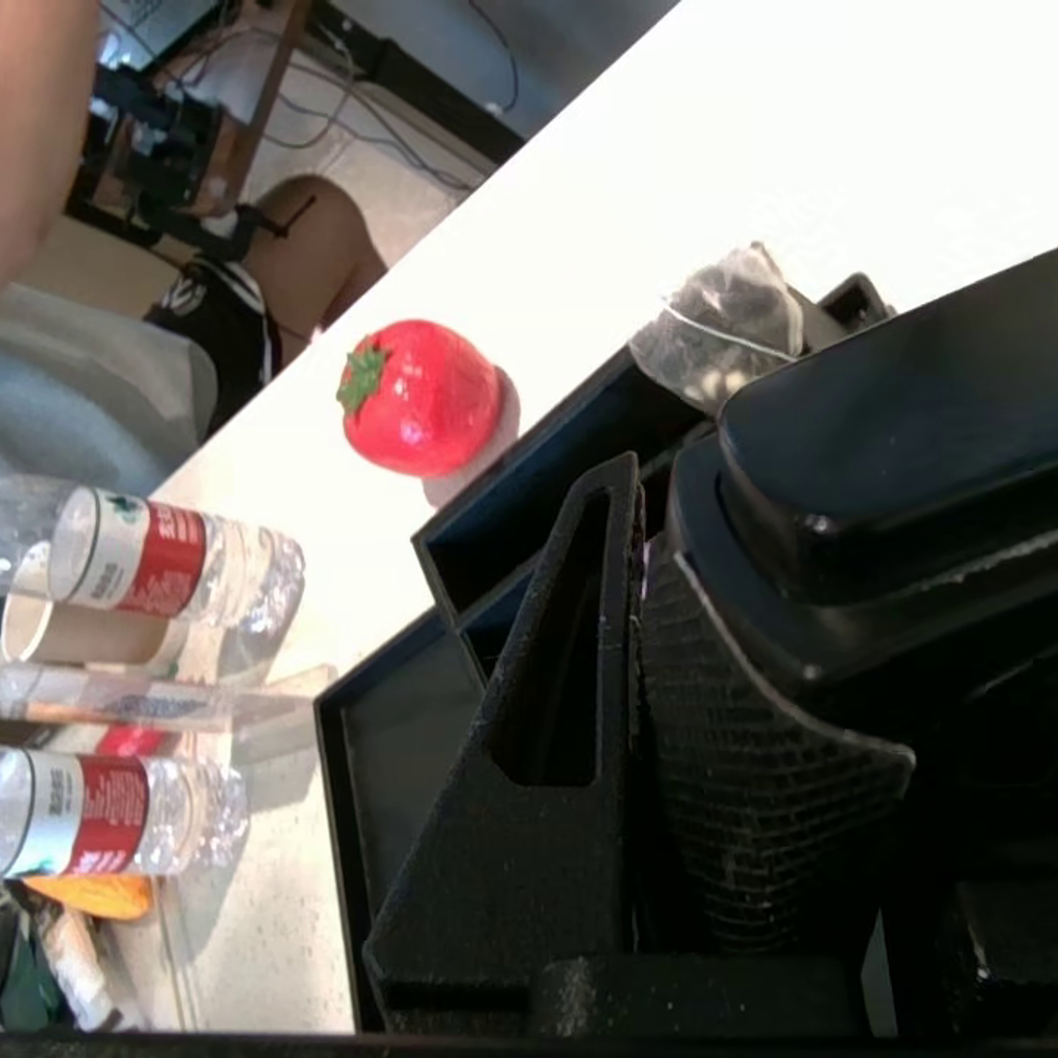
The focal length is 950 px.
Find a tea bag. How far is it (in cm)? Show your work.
Location: (731, 318)
Edge pixels: (657, 384), (786, 282)
Size in the image = √((786 − 657)² + (384 − 282)²) = 164 px
Real size ≈ 4.7 cm
Distance = focal length × real size / size in the image = 950 × 4.7 / 164 = 27.2 cm
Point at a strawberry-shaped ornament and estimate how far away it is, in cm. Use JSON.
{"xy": [423, 397], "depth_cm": 44.4}
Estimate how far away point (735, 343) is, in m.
0.268
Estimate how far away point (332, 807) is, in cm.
47.6
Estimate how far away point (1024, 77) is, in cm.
33.1
